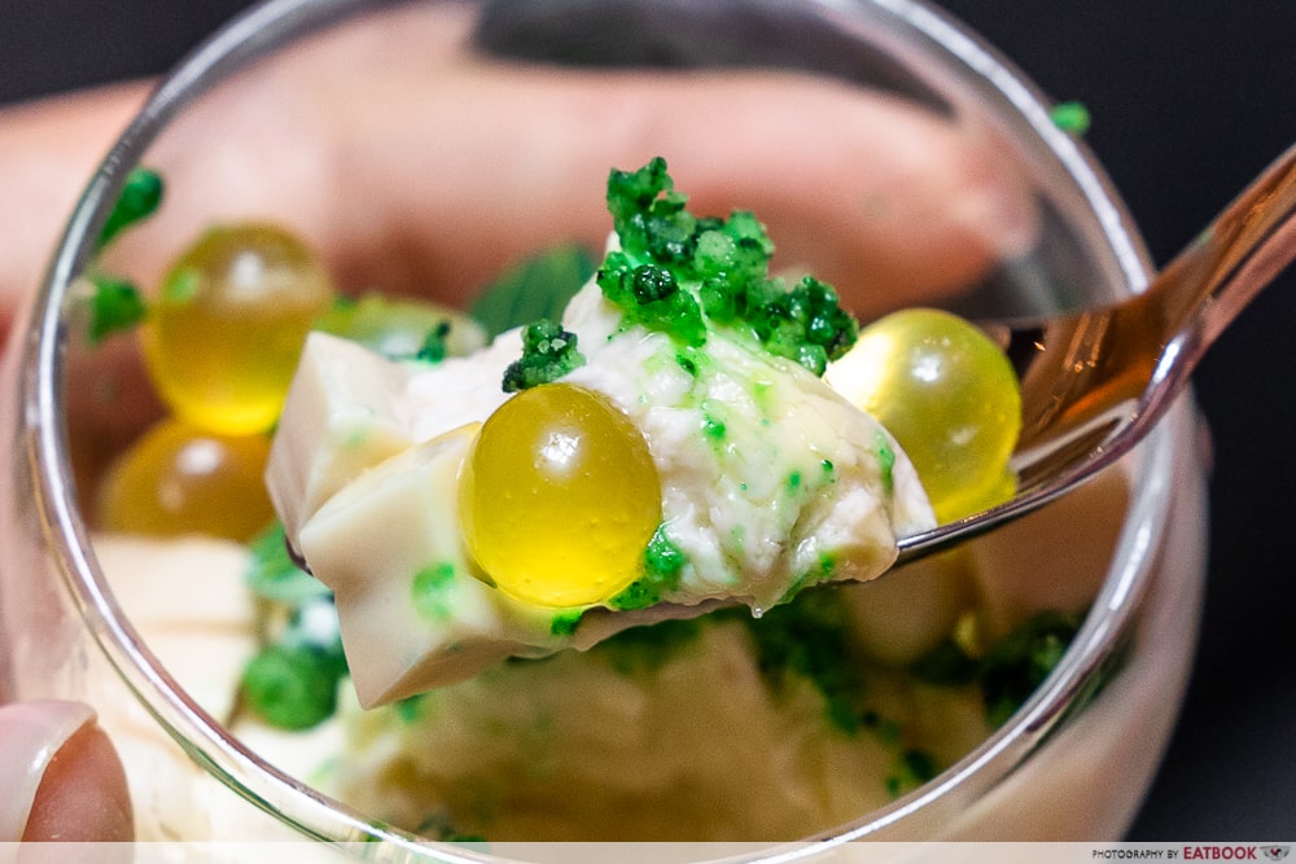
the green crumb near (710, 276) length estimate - 0.014 m
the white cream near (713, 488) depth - 0.093 m
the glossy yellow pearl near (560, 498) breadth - 0.011 m
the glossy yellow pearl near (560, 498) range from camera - 0.089 m
